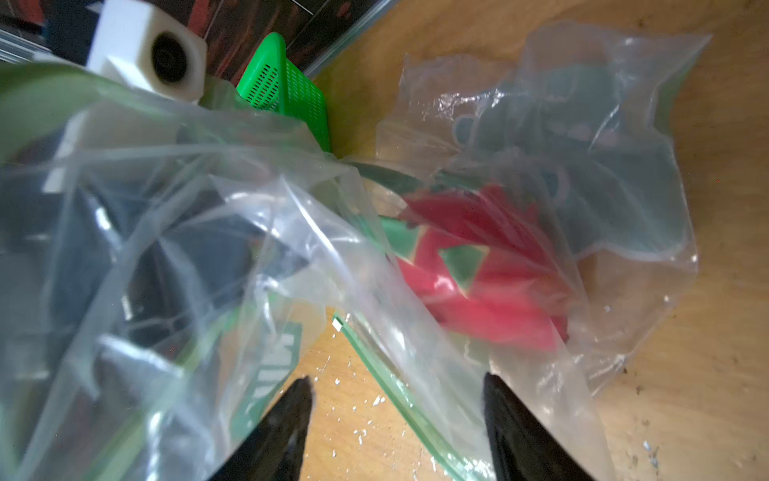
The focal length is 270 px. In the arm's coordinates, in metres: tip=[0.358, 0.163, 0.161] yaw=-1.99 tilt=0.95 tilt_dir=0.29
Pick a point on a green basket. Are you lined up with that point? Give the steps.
Green basket: at (281, 89)
Spot straight below the gripper: (525, 343)
Error right in the picture ≈ -0.229 m
Error up in the picture ≈ 0.268 m
Picture right, in the arm's axes = (cos(yaw), sin(yaw)) = (cos(-1.99), sin(-1.99)) = (-0.407, -0.913)
Picture up, in the arm's axes = (-sin(yaw), cos(yaw)) = (0.913, -0.407)
Move = error right · picture right + error up · picture up = -0.229 · (-0.407, -0.913) + 0.268 · (0.913, -0.407) = (0.338, 0.100) m
New position = tip + move = (0.358, 0.163) + (0.338, 0.100) = (0.696, 0.263) m
Distance to move = √(0.338² + 0.100²) = 0.352 m
Lined up (within 0.02 m)? 0.352 ≥ 0.02, so no
